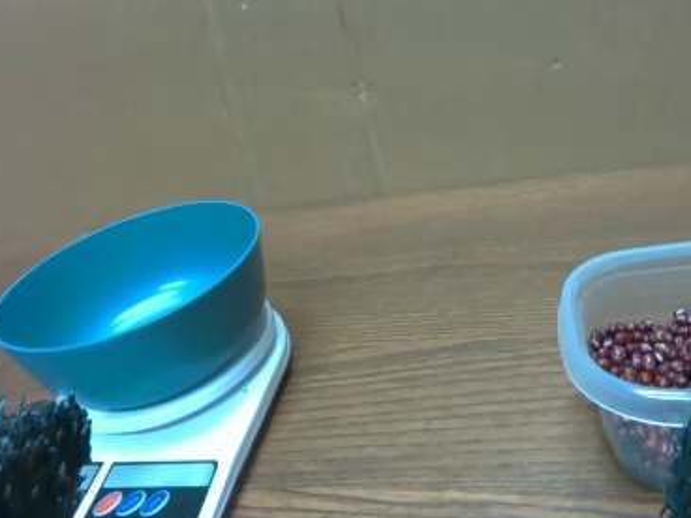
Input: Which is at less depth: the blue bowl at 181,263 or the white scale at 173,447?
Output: The white scale.
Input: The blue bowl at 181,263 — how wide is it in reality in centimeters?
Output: 13.8 cm.
